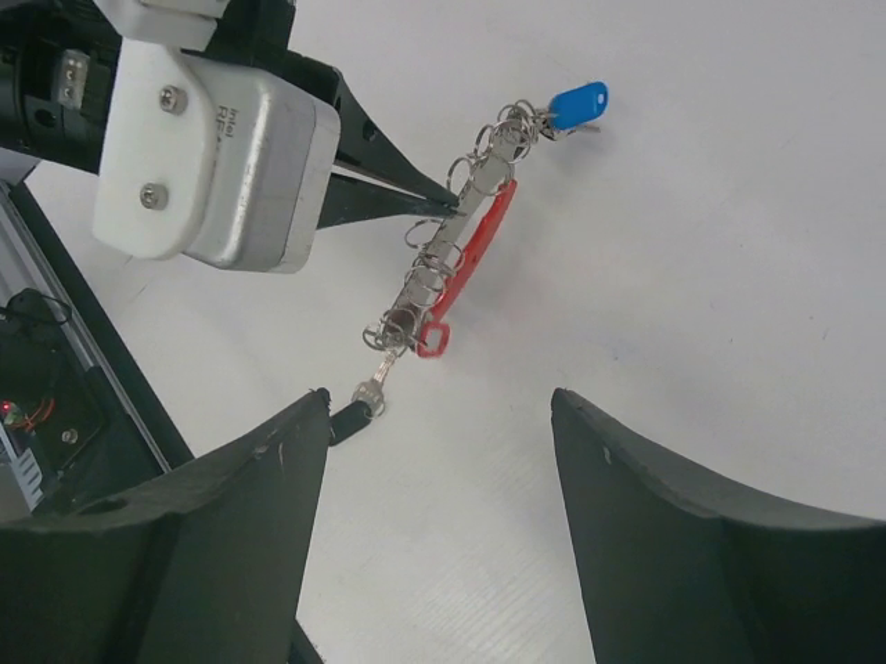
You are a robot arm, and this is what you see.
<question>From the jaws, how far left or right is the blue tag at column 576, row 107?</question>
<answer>Should be 8.0 centimetres to the right.</answer>
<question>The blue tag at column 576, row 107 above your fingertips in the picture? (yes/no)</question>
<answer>Yes.</answer>
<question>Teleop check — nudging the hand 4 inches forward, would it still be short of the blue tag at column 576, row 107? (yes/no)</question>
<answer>yes</answer>
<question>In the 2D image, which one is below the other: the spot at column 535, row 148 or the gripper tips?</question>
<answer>In the 2D image, the gripper tips are below the spot at column 535, row 148.</answer>
